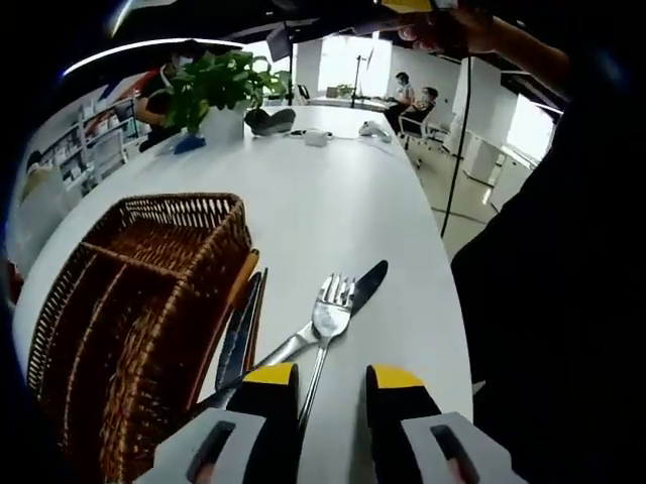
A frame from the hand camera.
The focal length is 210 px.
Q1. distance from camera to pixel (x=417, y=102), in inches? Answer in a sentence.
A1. The depth of pixel (x=417, y=102) is 76.5 inches.

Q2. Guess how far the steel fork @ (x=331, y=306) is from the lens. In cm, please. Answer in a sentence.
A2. The steel fork @ (x=331, y=306) is at a depth of 16.4 centimetres.

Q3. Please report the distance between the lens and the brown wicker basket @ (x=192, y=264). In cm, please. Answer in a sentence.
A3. The estimated depth of the brown wicker basket @ (x=192, y=264) from the camera is 11.5 centimetres.

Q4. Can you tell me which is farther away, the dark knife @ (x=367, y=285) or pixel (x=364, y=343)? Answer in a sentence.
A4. Between the dark knife @ (x=367, y=285) and pixel (x=364, y=343), the one lying at greater depth is the dark knife @ (x=367, y=285).

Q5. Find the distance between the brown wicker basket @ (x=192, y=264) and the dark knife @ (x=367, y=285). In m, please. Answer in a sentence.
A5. The straight-line distance between the brown wicker basket @ (x=192, y=264) and the dark knife @ (x=367, y=285) is 0.138 metres.

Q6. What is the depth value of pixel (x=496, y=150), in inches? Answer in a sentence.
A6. From the viewpoint of this photo, pixel (x=496, y=150) is 81.8 inches away.

